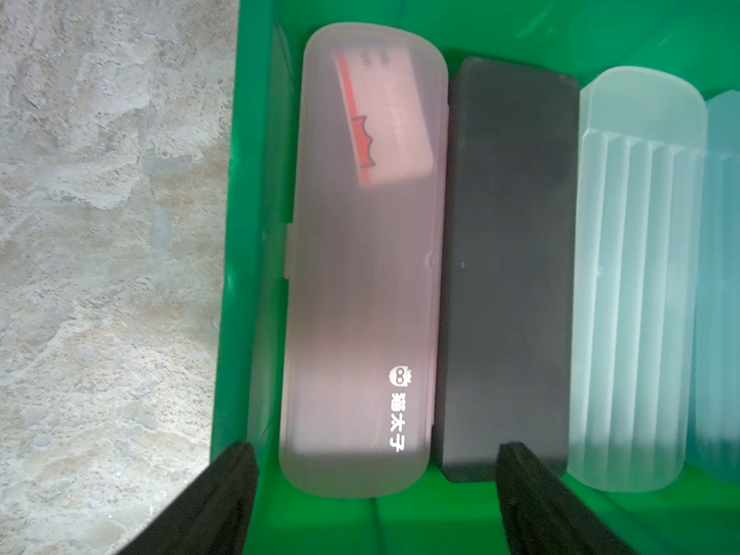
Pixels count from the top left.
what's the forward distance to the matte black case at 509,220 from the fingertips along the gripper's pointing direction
8.8 centimetres
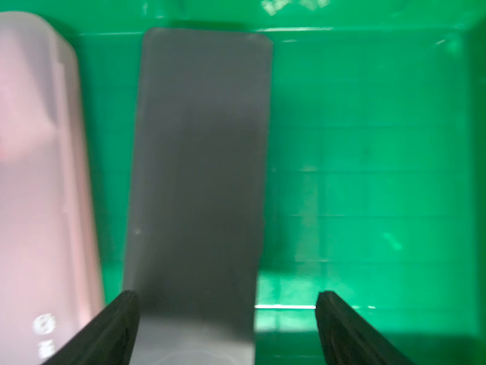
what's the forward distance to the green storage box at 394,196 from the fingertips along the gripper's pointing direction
4.3 centimetres
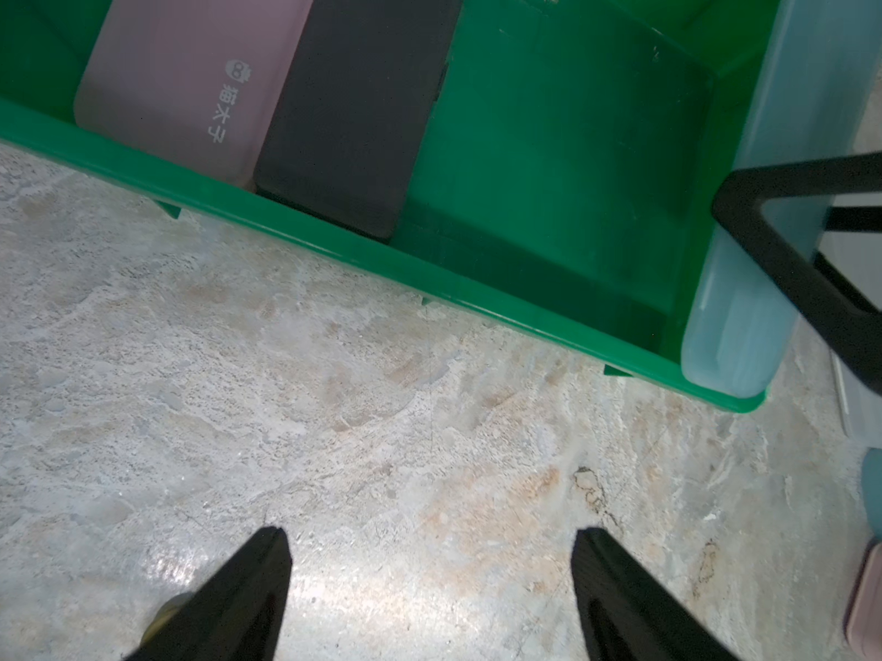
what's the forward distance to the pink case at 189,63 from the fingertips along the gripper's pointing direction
13.5 centimetres
